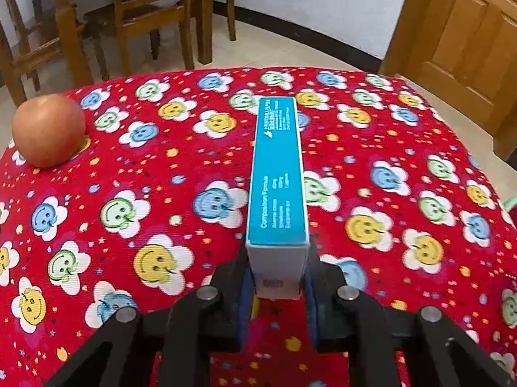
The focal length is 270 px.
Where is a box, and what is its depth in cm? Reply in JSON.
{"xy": [276, 229], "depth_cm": 8.0}
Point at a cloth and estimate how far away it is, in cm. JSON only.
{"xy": [136, 221], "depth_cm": 16.8}
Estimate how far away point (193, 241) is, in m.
0.17
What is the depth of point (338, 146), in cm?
24.4
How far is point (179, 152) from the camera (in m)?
0.21
